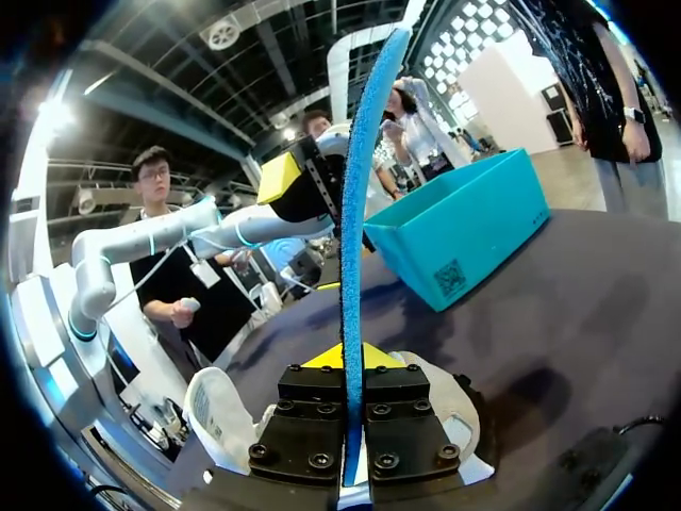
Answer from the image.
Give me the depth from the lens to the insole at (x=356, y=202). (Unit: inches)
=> roughly 2.6 inches
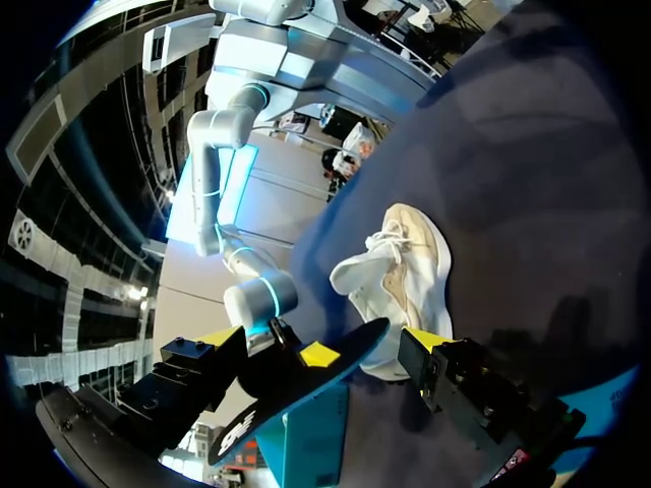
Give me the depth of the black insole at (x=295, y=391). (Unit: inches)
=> roughly 6.4 inches
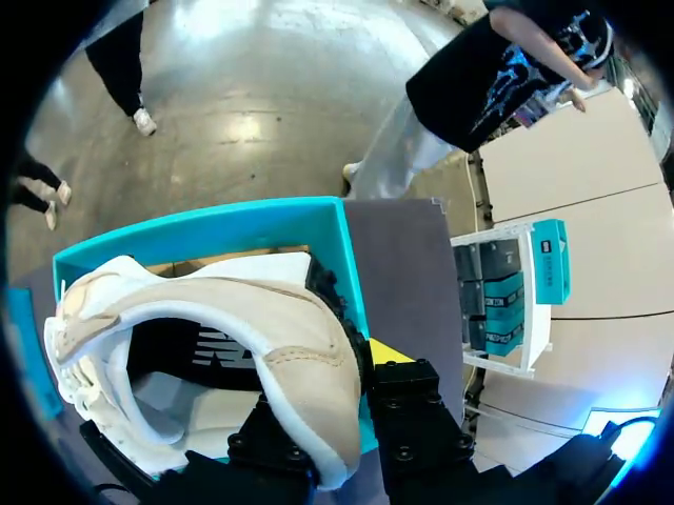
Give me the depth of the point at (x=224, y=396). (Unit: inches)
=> roughly 4.0 inches
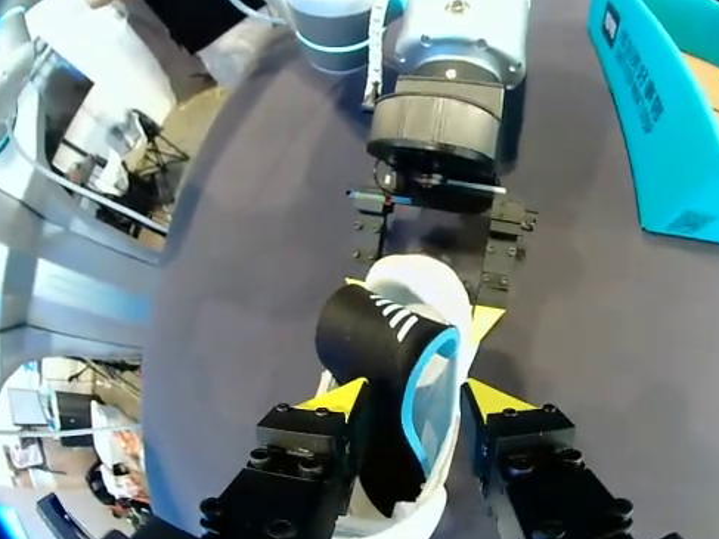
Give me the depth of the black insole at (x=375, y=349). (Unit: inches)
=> roughly 5.0 inches
